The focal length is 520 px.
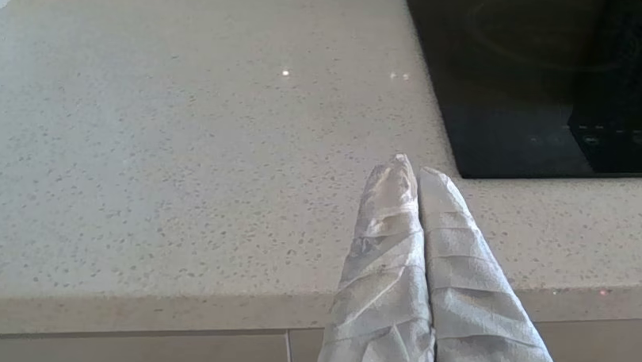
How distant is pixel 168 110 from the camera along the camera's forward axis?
428 millimetres

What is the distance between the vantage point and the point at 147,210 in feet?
1.12

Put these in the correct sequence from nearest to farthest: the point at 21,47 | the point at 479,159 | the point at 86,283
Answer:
1. the point at 86,283
2. the point at 479,159
3. the point at 21,47

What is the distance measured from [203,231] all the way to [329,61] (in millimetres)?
236

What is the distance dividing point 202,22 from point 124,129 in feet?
0.63

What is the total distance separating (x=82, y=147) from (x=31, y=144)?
1.44 inches

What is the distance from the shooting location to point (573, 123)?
41.8cm

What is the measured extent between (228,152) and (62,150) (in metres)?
0.12

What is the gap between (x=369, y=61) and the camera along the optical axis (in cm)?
49.6

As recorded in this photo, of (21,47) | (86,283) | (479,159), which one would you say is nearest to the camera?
(86,283)

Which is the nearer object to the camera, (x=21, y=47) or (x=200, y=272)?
(x=200, y=272)

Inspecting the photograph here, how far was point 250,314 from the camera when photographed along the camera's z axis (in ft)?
0.97

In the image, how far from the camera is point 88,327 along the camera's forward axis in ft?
0.99

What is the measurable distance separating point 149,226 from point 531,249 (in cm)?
24.2

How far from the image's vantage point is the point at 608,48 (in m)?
0.52

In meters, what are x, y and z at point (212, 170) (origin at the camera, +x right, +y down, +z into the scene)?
(-0.075, -0.007, 0.371)

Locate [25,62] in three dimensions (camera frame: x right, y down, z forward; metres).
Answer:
(-0.261, -0.105, 0.482)

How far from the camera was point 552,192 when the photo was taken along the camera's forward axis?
0.36m

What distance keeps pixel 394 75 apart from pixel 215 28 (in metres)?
0.19

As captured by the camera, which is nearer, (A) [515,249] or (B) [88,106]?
(A) [515,249]

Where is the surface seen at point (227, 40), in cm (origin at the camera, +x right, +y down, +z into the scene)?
(-9.0, -13.8, 52.2)

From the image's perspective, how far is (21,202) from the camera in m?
0.35

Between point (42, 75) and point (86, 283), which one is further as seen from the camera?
point (42, 75)
